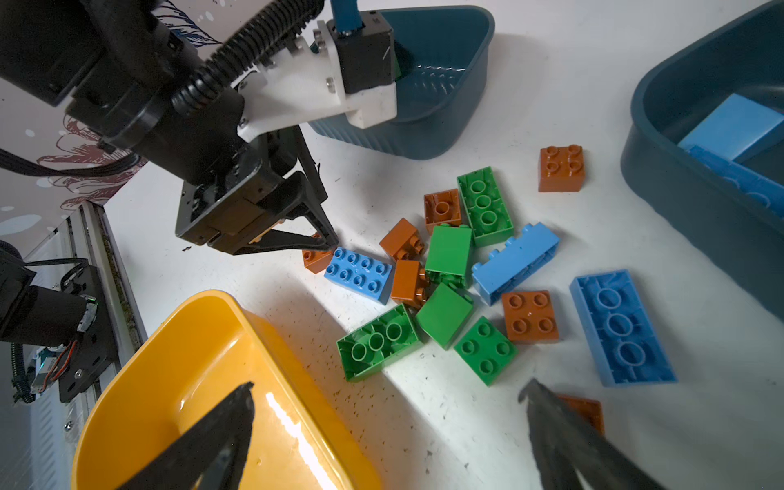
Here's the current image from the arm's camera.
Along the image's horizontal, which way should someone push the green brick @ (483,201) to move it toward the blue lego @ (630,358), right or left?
right
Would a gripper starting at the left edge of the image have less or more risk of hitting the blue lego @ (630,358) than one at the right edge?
less
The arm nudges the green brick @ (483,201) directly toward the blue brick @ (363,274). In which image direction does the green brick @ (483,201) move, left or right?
left
